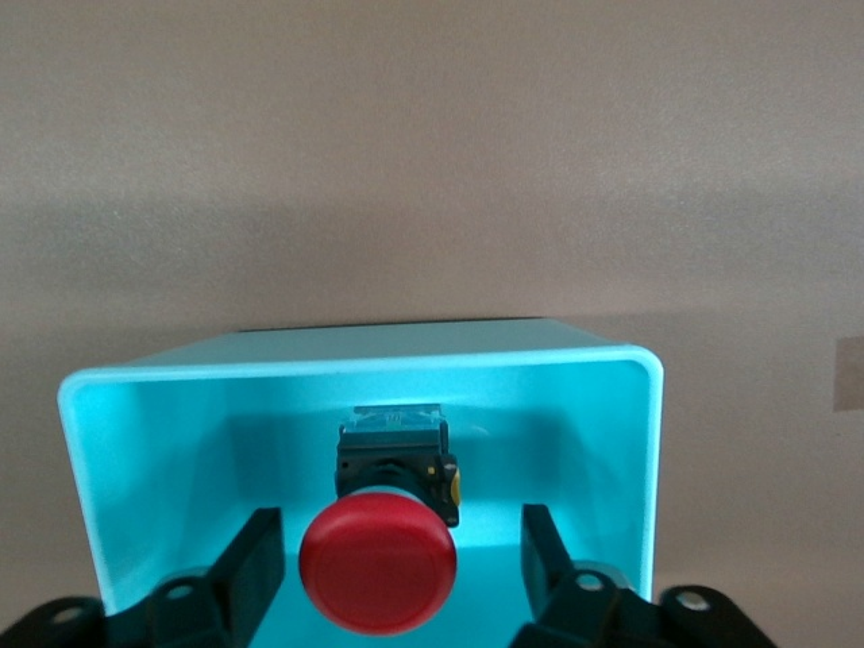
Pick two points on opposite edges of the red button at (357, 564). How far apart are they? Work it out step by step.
Physical span ≈ 3.7 cm
Opposite edges: (300, 564), (455, 564)
Span in the image = 455 - 300 = 155 px
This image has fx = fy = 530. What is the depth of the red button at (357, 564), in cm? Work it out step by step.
Depth = focal length · physical span / span in the image = 530 · 3.7 / 155 = 12.7 cm
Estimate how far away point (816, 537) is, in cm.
21.2
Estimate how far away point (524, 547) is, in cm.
14.9
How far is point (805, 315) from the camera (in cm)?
19.2
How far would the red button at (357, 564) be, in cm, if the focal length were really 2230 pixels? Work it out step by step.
Depth = focal length · physical span / span in the image = 2230 · 3.7 / 155 = 53.2 cm
